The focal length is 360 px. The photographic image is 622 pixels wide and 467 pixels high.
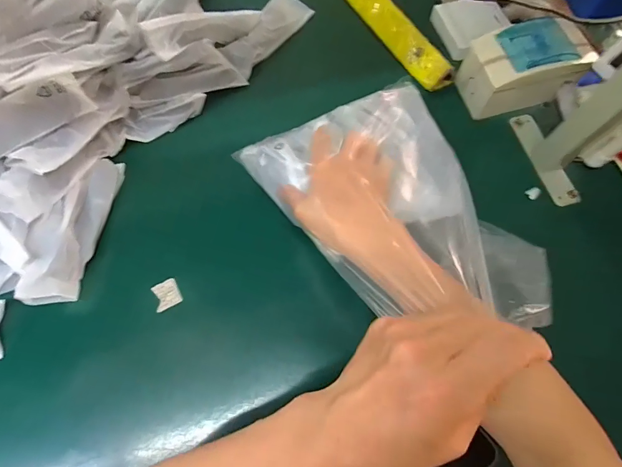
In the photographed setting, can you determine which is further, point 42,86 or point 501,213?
point 501,213

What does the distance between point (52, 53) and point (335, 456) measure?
48.8 centimetres

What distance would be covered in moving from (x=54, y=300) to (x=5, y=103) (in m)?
0.206

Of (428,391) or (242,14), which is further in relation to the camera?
(242,14)

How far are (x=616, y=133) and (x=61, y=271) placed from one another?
23.80 inches

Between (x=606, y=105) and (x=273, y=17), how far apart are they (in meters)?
0.415

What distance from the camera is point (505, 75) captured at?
411 millimetres

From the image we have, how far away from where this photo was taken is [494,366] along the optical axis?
153 millimetres

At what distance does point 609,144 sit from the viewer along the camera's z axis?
39.9 cm

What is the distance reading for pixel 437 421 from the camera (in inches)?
6.15

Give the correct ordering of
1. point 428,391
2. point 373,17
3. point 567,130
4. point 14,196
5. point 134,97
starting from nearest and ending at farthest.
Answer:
point 428,391 < point 14,196 < point 567,130 < point 134,97 < point 373,17

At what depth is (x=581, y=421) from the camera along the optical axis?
0.245 meters

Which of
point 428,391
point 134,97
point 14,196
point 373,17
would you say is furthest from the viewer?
point 373,17

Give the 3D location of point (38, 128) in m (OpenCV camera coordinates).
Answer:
(-0.289, -0.112, 0.383)

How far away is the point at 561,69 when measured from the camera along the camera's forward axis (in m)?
0.420

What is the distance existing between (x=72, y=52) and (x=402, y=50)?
0.409m

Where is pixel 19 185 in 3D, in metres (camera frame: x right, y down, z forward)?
(-0.289, -0.047, 0.359)

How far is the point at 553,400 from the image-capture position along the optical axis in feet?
0.803

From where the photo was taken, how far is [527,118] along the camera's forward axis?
0.468m

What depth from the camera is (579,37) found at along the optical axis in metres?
0.428

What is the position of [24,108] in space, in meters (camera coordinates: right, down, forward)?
(-0.295, -0.129, 0.373)

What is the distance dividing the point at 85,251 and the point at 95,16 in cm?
28.5
